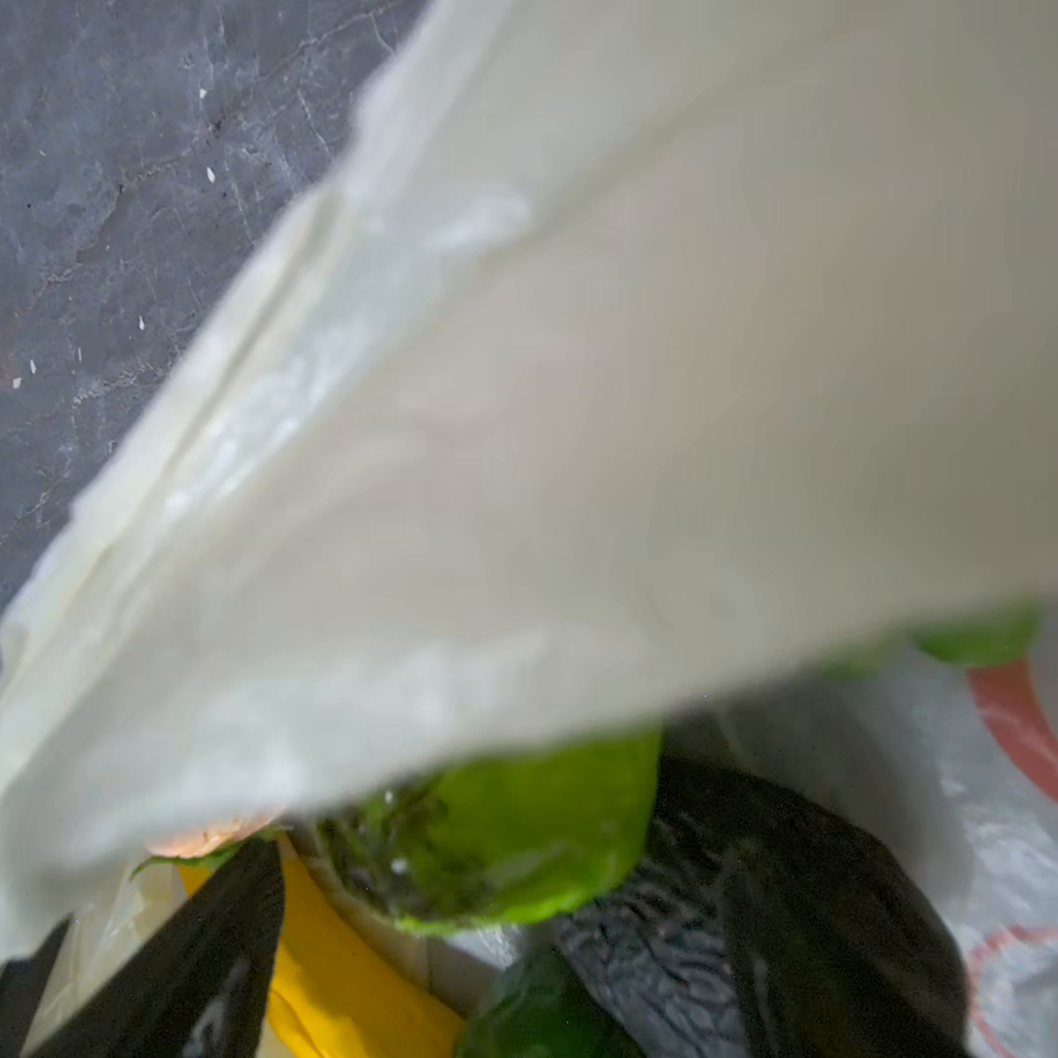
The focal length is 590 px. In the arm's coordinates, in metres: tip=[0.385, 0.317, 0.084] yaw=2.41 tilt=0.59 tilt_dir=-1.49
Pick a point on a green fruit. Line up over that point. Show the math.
Green fruit: at (983, 641)
Spot straight below the gripper: (495, 868)
Error right in the picture ≈ 0.077 m
Error up in the picture ≈ 0.026 m
Picture right, in the arm's axes = (cos(yaw), sin(yaw)) = (cos(2.41), sin(2.41)) = (-0.744, 0.668)
Picture up, in the arm's axes = (-sin(yaw), cos(yaw)) = (-0.668, -0.744)
Move = error right × picture right + error up × picture up = 0.077 × (-0.744, 0.668) + 0.026 × (-0.668, -0.744) = (-0.075, 0.032) m
Target = tip + move = (0.385, 0.317) + (-0.075, 0.032) = (0.310, 0.349) m
Length of the move = √((-0.075)² + 0.032²) = 0.082 m
Already lined up (within 0.02 m)? 0.082 ≥ 0.02, so no
